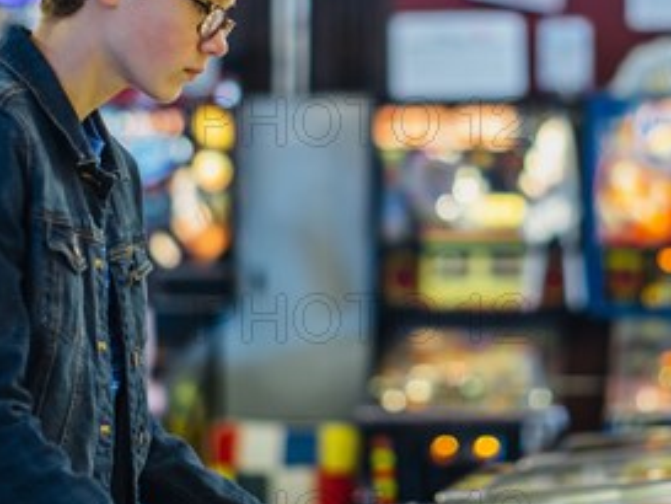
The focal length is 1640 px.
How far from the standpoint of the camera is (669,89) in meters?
5.91

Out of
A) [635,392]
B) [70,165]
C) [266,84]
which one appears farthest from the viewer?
[266,84]

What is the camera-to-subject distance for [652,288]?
18.7 ft

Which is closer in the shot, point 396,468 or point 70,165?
point 70,165

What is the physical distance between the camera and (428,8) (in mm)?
6791

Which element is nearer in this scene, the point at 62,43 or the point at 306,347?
the point at 62,43

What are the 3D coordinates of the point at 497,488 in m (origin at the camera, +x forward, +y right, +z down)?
(3.10, 0.31, 0.45)

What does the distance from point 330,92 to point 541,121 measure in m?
1.28

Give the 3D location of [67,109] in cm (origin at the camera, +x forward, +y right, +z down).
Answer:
(179, -29, -16)

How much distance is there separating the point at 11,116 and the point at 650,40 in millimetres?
5278

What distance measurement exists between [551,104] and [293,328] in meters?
1.29

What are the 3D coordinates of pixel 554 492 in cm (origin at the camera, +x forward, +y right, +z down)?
(294, 39, 43)

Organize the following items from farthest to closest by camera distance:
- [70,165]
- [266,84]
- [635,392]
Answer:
[266,84] > [635,392] > [70,165]

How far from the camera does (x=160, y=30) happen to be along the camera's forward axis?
5.87 feet

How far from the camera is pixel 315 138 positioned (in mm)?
6203

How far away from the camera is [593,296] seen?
5.74m

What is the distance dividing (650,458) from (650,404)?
2140 mm

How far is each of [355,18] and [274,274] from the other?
1245 millimetres

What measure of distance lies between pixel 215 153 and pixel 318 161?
1.32 ft

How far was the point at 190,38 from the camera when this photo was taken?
1.80 m

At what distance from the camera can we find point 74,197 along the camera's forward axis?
70.8 inches

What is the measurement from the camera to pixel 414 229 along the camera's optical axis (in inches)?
232

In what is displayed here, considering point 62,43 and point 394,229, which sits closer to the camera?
point 62,43
